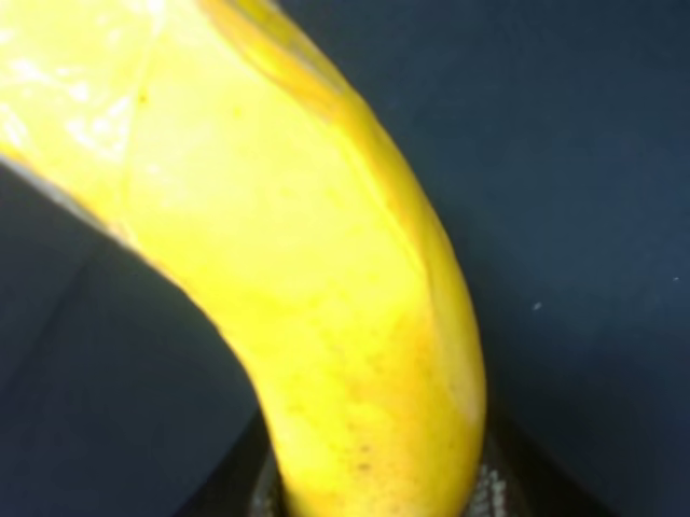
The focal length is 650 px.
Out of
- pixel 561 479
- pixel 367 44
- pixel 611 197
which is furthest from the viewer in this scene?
pixel 611 197

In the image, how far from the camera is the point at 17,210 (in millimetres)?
264

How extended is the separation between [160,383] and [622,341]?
21.0cm

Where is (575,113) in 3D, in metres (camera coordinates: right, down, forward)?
(0.094, -0.060, 0.274)

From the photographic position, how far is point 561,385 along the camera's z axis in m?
0.308

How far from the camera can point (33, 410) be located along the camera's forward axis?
288mm

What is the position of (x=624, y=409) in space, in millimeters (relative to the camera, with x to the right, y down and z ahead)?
(132, 71, 314)

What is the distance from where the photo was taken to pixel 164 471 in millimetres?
303

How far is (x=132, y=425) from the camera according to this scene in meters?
0.295

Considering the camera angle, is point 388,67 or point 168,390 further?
point 168,390

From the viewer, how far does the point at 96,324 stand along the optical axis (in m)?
0.280

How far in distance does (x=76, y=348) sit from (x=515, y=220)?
0.196 metres

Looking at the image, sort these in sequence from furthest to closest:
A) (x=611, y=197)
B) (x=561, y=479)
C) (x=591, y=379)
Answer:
(x=591, y=379)
(x=611, y=197)
(x=561, y=479)

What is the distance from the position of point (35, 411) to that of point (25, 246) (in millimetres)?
75

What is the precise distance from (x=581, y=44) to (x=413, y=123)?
0.242 ft

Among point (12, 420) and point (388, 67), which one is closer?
point (388, 67)

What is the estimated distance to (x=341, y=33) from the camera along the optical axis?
10.15 inches

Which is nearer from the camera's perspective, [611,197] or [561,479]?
[561,479]

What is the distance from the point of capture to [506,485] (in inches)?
3.74

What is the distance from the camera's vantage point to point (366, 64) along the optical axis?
0.858 feet

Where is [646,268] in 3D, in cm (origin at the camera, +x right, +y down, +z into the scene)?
(13.3, 0.4, 29.5)

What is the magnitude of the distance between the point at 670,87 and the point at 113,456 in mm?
288

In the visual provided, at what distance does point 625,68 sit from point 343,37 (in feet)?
0.381
